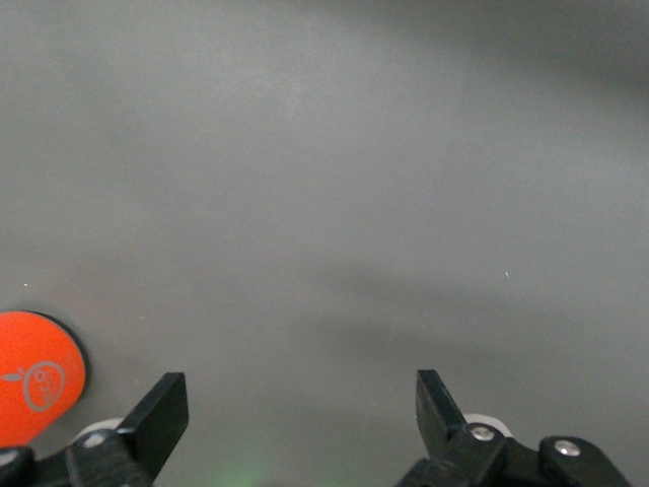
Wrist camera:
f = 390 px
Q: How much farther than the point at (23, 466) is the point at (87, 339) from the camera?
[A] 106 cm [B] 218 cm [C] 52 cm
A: [C] 52 cm
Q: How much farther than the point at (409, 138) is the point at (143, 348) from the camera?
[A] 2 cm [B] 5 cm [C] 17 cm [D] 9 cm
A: [D] 9 cm
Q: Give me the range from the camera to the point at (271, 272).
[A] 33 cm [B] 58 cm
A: [B] 58 cm
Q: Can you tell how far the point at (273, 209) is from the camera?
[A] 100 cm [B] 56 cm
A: [B] 56 cm
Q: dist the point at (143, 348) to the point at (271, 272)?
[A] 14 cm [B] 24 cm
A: [B] 24 cm
